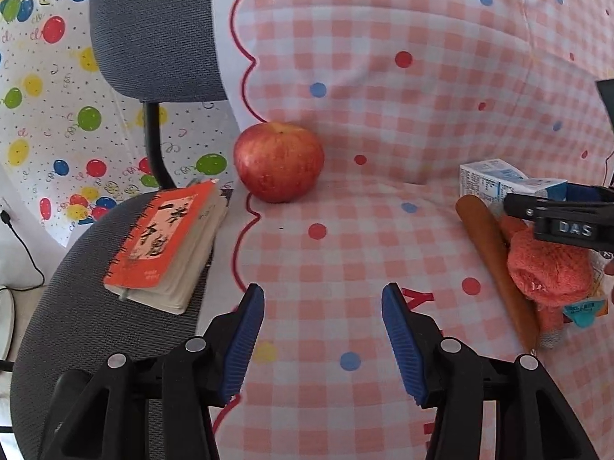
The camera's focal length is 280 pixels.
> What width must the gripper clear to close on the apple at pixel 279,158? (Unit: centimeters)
Around 7.8 centimeters across.
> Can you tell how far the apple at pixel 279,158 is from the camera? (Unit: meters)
0.216 meters.
